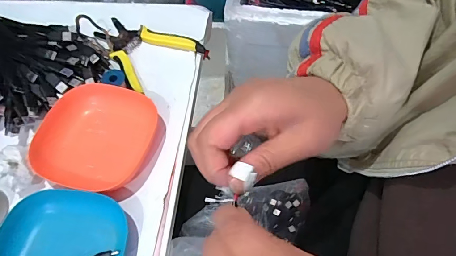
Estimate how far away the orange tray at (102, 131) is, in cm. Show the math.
Opposite edges: (32, 138), (160, 138)
Physical size ≈ 15.6 cm
Apparent size = 160 − 32 = 128 px
Focal length ≈ 350 px
Depth = focal length × physical size ÷ apparent size = 350 × 15.6 ÷ 128 = 42.7 cm
